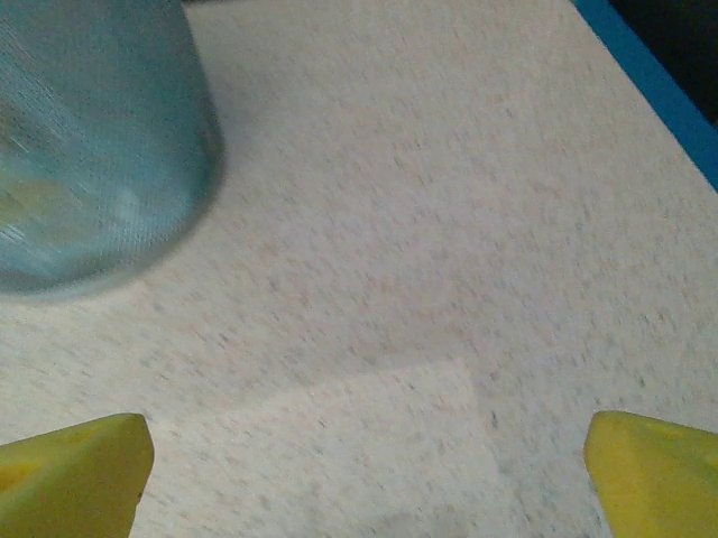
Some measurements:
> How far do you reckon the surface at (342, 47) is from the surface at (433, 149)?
149 millimeters
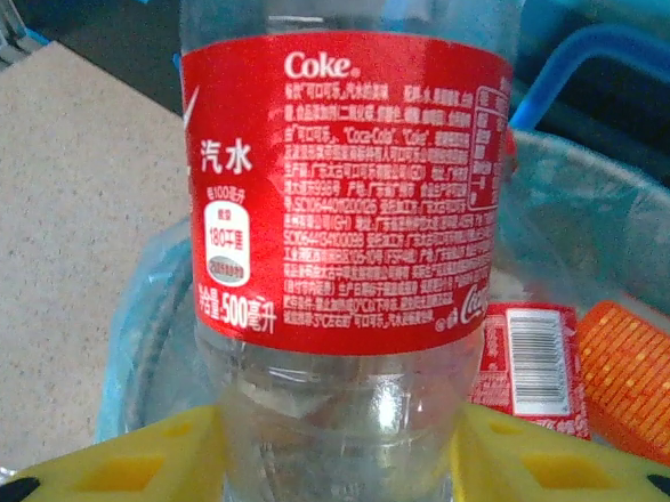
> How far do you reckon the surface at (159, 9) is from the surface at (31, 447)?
421 millimeters
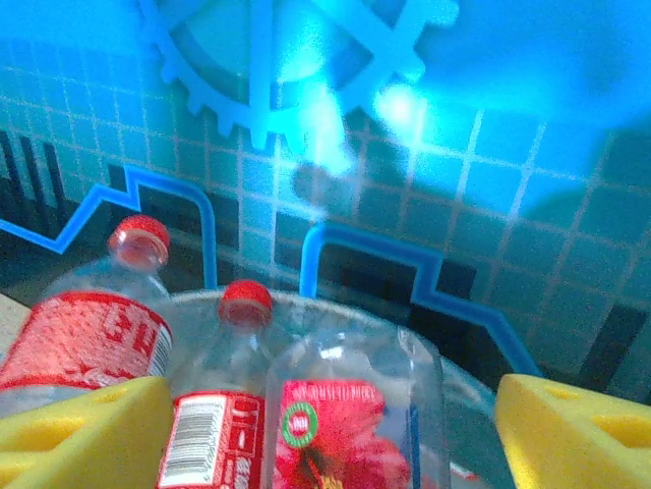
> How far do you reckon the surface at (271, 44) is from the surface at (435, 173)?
157 millimeters
